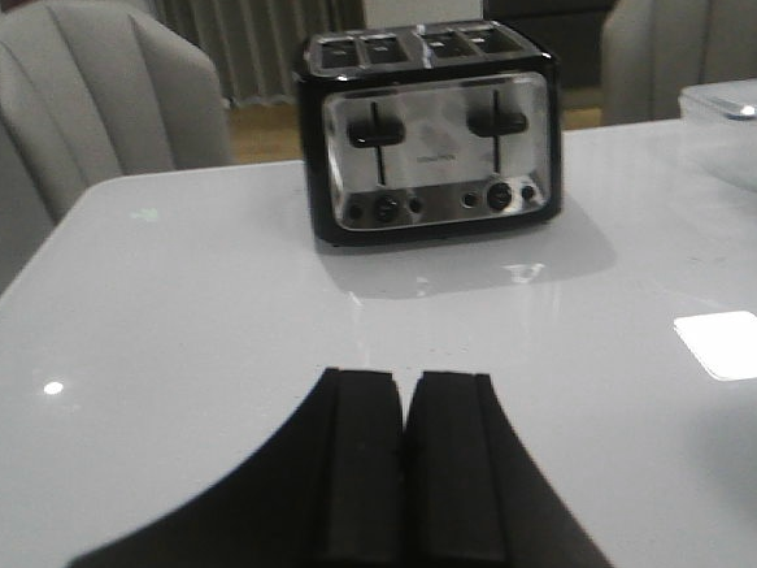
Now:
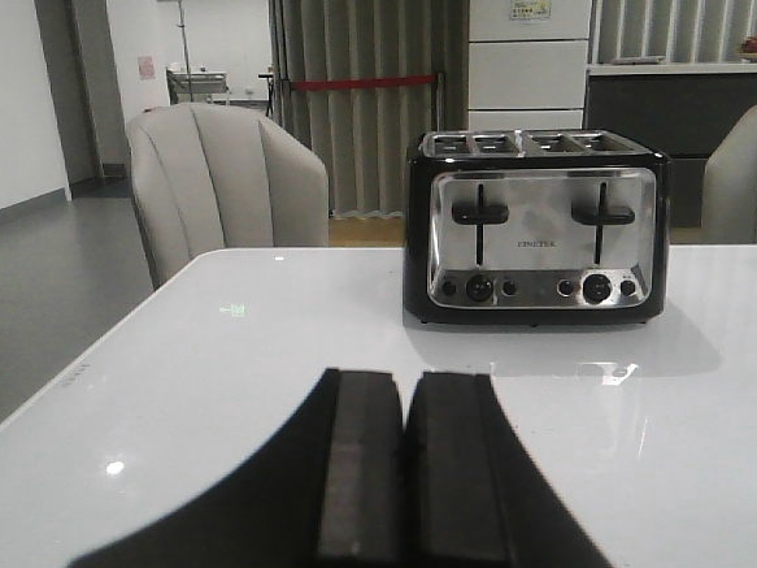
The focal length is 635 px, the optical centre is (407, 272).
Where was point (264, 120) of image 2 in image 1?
[136, 13]
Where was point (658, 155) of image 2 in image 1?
[547, 55]
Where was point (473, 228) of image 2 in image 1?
[371, 149]
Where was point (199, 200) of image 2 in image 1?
[79, 115]
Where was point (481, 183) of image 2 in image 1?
[373, 102]
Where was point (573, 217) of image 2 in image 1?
[469, 129]
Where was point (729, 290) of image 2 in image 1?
[622, 176]
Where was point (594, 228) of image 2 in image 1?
[490, 138]
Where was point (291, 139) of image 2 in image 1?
[171, 34]
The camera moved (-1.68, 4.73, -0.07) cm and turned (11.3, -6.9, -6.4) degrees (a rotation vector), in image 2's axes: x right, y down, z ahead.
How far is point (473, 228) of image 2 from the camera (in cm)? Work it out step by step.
Match in image 1: (371, 149)
Lens distortion: small
With the camera's turn undone = (371, 149) rotated by (-11.3, 6.9, 6.4) degrees = (454, 277)
Disparity in y = 277 - 228 = 49 px
Pixels from centre = 277 - 272 = 5 px
Depth = (focal length × move down - pixels from centre × move ahead) / disparity = (635 × 4.73 - 5 × (-0.07)) / 49 = (3003.55 - (-0.35)) / 49 = 3003.9 / 49 = 61.3 cm
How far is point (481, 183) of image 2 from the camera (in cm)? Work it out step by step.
Match in image 1: (373, 102)
Lens distortion: small
With the camera's turn undone = (373, 102) rotated by (-11.3, 6.9, 6.4) degrees = (461, 232)
Disparity in y = 232 - 183 = 49 px
Pixels from centre = 232 - 272 = -40 px
Depth = (focal length × move down - pixels from centre × move ahead) / disparity = (635 × 4.73 - (-40) × (-0.07)) / 49 = (3003.55 - 2.8) / 49 = 3000.75 / 49 = 61.2 cm
